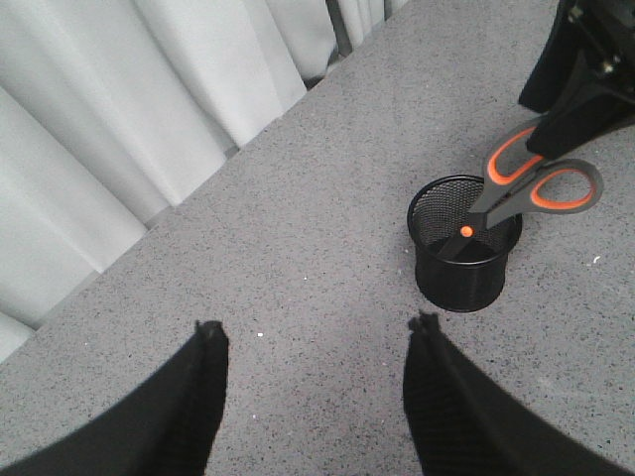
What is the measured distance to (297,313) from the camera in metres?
0.48

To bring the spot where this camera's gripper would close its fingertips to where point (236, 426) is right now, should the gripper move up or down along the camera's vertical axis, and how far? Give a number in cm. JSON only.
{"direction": "down", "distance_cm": 14.9}

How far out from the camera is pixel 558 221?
1.604 feet

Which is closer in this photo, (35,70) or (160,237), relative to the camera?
(35,70)

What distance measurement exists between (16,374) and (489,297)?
0.47 metres

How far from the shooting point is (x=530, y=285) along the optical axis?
45.6 centimetres

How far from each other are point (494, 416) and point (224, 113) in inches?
21.66

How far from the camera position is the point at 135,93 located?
469mm

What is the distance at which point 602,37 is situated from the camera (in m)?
0.28

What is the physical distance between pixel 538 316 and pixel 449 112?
276mm

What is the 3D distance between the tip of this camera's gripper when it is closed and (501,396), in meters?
0.05

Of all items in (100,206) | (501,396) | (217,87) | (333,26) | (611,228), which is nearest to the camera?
(501,396)

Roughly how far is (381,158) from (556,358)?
0.28 meters

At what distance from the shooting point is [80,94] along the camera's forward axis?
0.44 m

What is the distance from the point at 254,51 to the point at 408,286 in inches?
12.15

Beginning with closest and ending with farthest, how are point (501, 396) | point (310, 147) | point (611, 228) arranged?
point (501, 396)
point (611, 228)
point (310, 147)

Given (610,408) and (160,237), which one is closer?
(610,408)

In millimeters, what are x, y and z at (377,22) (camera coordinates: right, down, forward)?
(88, -292, 732)

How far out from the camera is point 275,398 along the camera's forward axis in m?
0.44

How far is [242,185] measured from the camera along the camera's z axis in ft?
1.95

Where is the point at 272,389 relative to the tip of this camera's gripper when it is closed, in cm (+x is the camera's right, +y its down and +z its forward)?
(-4.1, 12.1, 32.7)

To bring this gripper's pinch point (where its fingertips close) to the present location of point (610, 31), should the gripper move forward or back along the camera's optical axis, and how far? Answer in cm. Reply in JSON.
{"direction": "forward", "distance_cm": 15.3}

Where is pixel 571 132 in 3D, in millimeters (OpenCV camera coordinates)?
(153, -52, 297)

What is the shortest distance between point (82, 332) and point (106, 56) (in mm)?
281

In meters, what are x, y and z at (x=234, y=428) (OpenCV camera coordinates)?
(-0.073, 0.184, 0.430)

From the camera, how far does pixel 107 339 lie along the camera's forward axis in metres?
0.51
